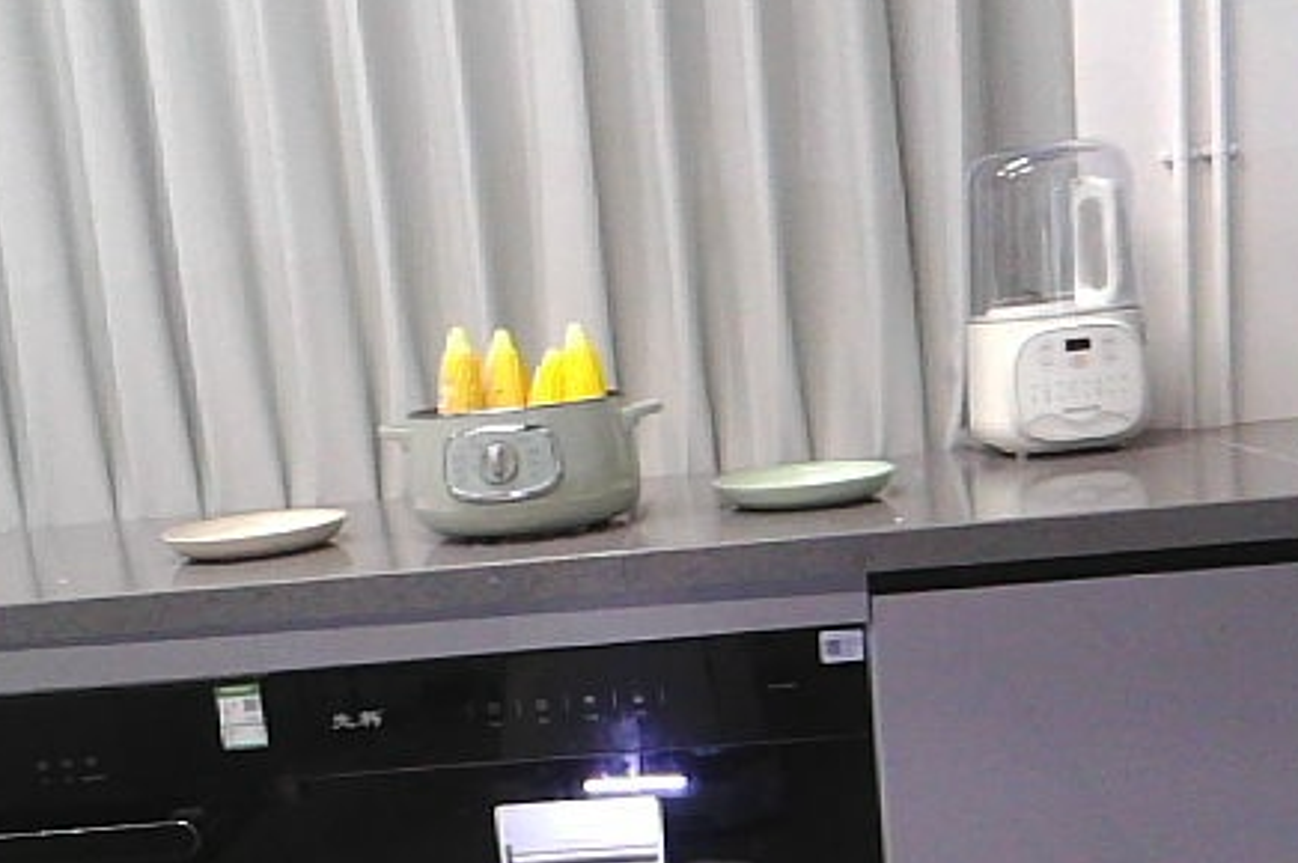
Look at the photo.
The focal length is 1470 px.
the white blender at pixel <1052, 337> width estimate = 0.7ft
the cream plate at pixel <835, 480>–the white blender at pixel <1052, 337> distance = 1.3ft
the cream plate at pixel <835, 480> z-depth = 4.9ft
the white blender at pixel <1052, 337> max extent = 1.2ft
